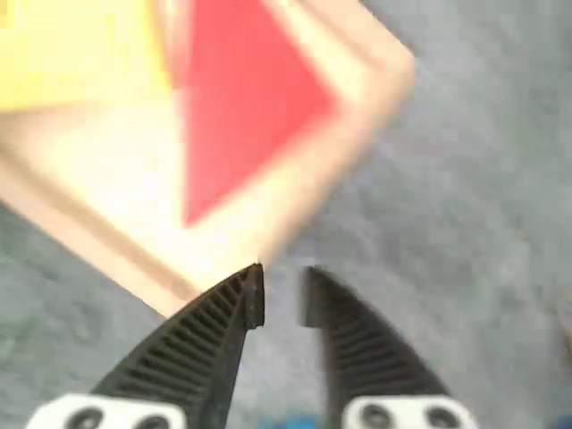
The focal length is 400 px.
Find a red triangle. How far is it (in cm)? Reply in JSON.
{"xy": [242, 99], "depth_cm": 13.6}
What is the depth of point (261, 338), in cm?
16.0
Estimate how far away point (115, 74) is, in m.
0.13
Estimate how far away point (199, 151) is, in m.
0.14
